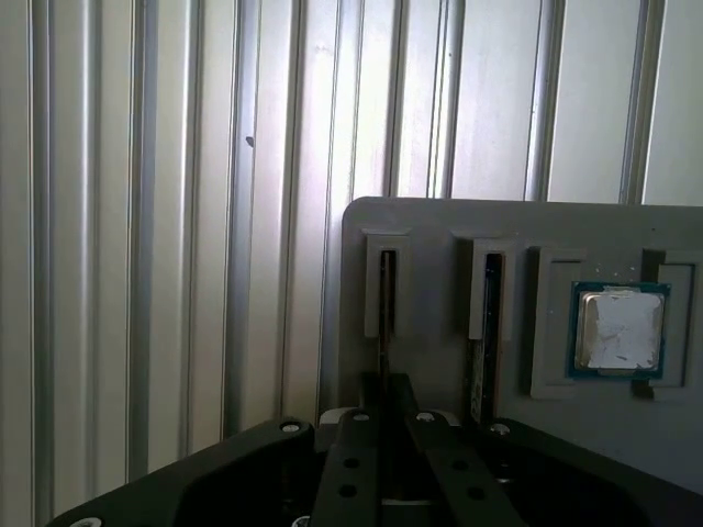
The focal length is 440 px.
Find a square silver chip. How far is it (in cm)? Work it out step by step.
Pixel: (621, 318)
Edge pixels: (616, 375), (622, 288)
Size in pixels = sqrt((622 - 616)^2 + (375 - 288)^2) = 87 px
Actual size: about 3.3 cm
Depth = focal length * actual size / size in pixels = 440 * 3.3 / 87 = 16.7 cm
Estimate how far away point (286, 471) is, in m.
0.104
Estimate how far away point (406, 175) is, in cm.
17.3
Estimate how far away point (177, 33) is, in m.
0.168
